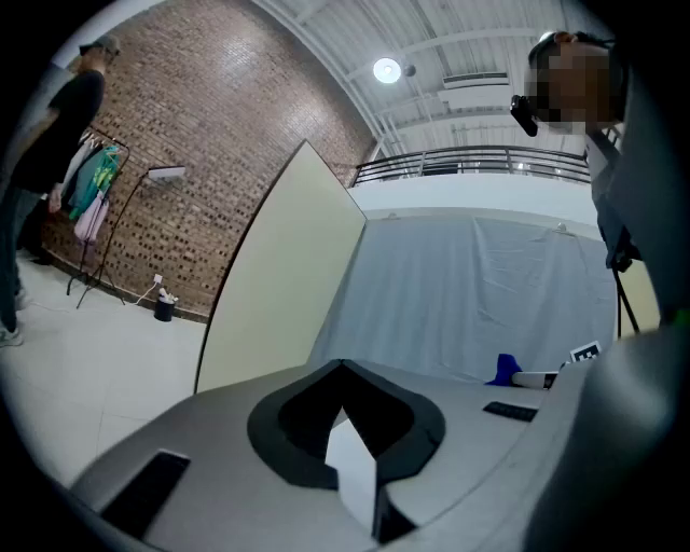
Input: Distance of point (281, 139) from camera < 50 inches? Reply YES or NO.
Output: NO
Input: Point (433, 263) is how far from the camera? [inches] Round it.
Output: about 37 inches
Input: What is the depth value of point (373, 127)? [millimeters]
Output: about 3369 millimeters
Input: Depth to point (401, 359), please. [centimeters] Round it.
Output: about 86 centimeters
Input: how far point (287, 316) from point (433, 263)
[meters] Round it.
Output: about 1.00 meters
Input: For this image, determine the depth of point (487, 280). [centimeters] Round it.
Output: about 73 centimeters
